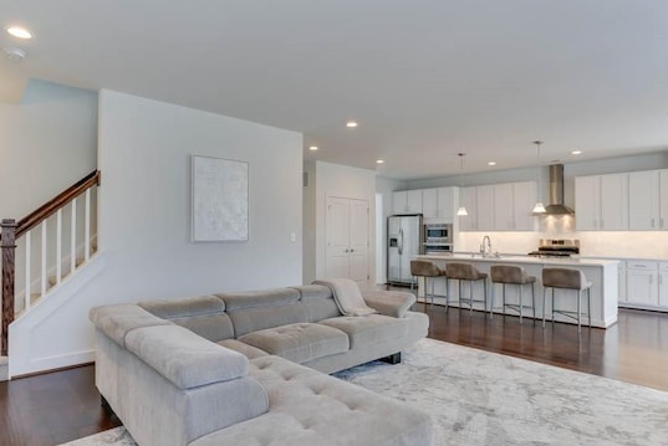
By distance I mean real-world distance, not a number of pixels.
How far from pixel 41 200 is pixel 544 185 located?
340 inches

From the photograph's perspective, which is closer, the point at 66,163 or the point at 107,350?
the point at 107,350

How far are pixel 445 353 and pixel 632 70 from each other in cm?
310

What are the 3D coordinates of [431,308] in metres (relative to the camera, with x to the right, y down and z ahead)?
(1.65, 1.47, 6.76)

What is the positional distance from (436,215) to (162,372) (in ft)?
27.5

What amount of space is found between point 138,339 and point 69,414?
4.24 ft

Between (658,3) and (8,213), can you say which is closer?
(658,3)

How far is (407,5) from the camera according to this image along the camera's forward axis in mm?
2472

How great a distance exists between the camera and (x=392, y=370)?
11.9ft

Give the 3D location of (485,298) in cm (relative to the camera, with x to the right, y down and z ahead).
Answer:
(247, 125, 650)

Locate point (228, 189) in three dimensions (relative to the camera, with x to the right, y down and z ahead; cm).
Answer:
(-127, -40, 465)

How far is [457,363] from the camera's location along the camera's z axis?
12.7 feet

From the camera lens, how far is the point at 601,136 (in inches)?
230

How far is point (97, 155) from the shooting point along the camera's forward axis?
4183 mm

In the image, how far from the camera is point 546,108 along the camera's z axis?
455 centimetres

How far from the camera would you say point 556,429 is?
2.58 meters

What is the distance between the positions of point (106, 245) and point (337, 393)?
2.95m

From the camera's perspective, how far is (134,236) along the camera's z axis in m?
3.95

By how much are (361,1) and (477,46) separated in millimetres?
1097

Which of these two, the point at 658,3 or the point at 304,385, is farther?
the point at 658,3

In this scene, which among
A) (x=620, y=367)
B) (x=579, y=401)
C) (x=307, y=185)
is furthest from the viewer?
(x=307, y=185)

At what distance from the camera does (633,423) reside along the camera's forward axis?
2.69 metres

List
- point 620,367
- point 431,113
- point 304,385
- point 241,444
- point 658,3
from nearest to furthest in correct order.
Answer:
point 241,444 < point 304,385 < point 658,3 < point 620,367 < point 431,113
